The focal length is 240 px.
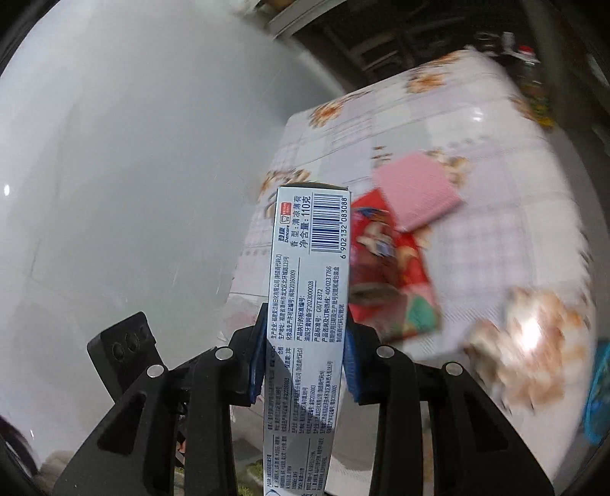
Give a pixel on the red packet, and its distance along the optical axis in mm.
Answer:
[389,267], 214 mm

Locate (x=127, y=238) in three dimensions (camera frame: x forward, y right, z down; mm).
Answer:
(348, -325, -25)

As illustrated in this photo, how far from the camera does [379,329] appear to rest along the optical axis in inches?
8.80

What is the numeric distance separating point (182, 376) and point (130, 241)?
407 millimetres

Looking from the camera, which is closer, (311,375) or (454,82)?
(311,375)

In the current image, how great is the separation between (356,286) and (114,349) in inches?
9.08

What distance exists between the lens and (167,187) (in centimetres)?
41.1

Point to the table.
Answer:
(496,134)

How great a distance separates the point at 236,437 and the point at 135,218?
43.5cm

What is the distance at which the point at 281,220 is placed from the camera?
0.097 meters

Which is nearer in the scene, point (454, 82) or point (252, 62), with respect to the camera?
point (454, 82)

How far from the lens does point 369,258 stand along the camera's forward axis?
21.4cm

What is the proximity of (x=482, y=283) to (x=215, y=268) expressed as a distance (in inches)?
18.65

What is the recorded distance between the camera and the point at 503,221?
177 mm

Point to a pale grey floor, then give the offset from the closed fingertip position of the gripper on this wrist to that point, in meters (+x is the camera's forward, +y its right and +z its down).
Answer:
[134,153], offset (0.222, -0.340, -0.236)

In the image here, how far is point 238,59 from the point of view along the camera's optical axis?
0.542 m

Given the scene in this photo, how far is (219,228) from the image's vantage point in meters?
0.498

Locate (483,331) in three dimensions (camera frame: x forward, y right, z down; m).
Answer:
(0.158, 0.167, 0.073)

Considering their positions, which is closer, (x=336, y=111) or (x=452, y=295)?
(x=452, y=295)

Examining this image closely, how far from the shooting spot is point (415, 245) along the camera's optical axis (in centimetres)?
24.1
